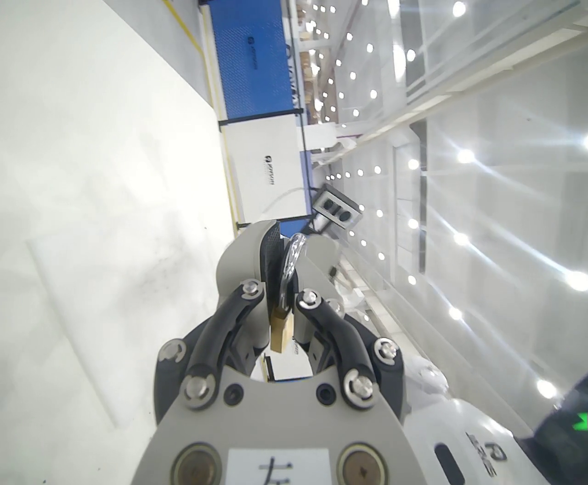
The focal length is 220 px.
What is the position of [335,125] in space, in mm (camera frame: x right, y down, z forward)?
(1754, -4178, 7723)

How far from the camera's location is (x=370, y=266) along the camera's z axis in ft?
29.696

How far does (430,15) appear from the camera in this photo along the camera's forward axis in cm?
445.5

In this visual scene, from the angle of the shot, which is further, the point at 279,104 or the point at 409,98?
the point at 409,98

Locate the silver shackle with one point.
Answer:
[289, 263]

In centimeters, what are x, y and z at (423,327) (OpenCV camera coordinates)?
(465.9, 286.6, 723.6)

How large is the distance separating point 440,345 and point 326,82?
9936 mm

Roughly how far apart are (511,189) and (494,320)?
128.43 inches

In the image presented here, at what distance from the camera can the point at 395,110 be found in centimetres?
605.2

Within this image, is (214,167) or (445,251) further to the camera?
(445,251)

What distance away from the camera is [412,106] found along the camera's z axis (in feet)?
17.733

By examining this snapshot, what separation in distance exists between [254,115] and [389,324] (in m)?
8.402

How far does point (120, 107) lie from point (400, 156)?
786.0 cm

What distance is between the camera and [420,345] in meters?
7.557

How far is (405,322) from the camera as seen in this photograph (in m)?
7.948

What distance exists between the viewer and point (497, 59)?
3.583m

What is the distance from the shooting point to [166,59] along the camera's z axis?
1613mm

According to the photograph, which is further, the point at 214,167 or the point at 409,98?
the point at 409,98
